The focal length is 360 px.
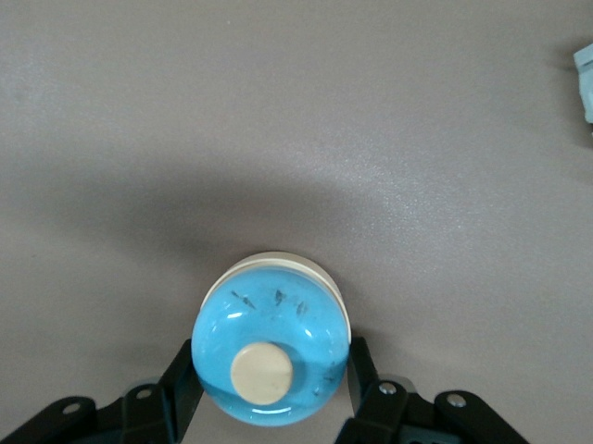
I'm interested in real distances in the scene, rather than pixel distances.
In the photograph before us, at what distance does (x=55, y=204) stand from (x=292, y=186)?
102 mm

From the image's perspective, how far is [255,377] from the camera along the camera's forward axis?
11.2 centimetres

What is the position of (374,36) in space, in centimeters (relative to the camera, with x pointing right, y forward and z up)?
(3.2, 14.8, 7.8)

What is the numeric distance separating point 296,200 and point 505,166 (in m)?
0.090

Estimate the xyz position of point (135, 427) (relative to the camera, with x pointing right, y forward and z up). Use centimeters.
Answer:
(-4.1, 9.0, -5.2)

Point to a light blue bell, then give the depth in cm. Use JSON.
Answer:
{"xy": [270, 346], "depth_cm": 11.2}

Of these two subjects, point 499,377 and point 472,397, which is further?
point 499,377

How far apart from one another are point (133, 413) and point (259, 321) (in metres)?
0.044

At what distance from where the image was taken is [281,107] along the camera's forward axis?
150mm

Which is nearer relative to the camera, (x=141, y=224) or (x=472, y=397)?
(x=472, y=397)

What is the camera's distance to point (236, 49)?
14.9cm

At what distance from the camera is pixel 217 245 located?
15.4 centimetres

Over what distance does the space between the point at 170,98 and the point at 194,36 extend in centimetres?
2.7

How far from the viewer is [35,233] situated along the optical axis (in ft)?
0.504

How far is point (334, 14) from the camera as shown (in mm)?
148

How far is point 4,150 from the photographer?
151 mm

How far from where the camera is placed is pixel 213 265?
15.4cm
